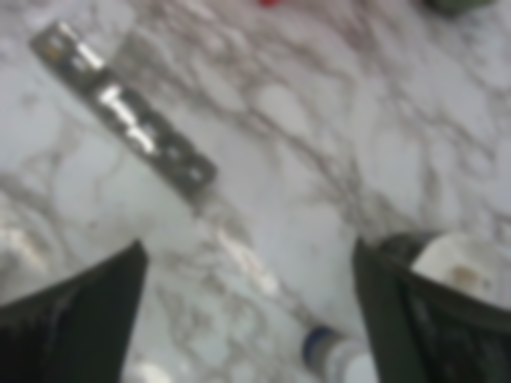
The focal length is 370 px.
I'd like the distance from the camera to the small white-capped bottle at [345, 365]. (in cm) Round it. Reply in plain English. Looking through the camera, the small white-capped bottle at [345, 365] is about 29 cm away.
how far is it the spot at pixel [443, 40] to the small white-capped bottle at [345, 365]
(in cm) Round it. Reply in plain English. The distance separating the spot at pixel [443, 40] and the small white-capped bottle at [345, 365] is roughly 41 cm.
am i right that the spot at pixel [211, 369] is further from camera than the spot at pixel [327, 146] No.
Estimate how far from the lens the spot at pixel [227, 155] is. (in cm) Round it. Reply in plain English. The spot at pixel [227, 155] lies at roughly 38 cm from the camera.
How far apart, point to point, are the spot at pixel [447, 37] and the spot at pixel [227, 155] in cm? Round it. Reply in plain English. A straight line from the spot at pixel [447, 37] to the spot at pixel [227, 155] would be 33 cm long.
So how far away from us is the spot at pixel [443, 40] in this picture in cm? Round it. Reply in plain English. Looking through the camera, the spot at pixel [443, 40] is about 46 cm away.
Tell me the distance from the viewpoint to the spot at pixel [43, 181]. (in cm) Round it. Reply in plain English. The spot at pixel [43, 181] appears at a camera distance of 34 cm.
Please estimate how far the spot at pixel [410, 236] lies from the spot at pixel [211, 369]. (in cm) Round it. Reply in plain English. The distance from the spot at pixel [410, 236] to the spot at pixel [211, 369] is 23 cm.
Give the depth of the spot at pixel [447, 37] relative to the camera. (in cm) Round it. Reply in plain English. From where the picture was taken, the spot at pixel [447, 37] is about 46 cm away.
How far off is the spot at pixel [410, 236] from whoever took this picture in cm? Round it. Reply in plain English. The depth of the spot at pixel [410, 236] is 34 cm.
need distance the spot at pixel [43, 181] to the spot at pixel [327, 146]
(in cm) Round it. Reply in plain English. A string stretched from the spot at pixel [43, 181] to the spot at pixel [327, 146] would measure 28 cm.
